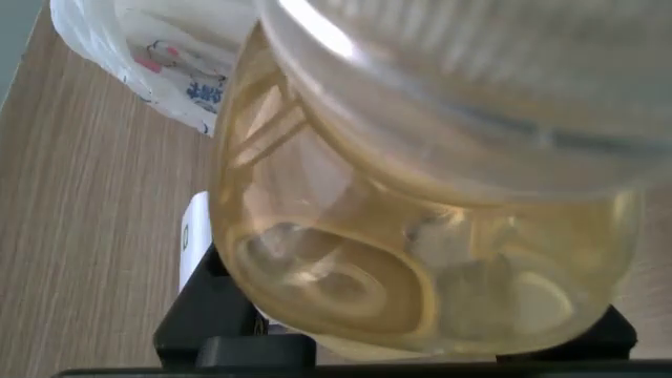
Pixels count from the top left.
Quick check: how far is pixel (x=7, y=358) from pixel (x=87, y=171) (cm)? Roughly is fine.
Straight line: 13 centimetres.
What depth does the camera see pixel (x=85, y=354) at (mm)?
It's 217 millimetres away.
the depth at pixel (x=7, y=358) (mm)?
Pixel (x=7, y=358) sits about 201 millimetres away.
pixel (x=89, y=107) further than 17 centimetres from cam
Yes
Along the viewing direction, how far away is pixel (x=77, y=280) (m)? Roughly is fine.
Approximately 0.23 metres.
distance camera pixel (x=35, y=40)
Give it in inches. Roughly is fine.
About 12 inches.
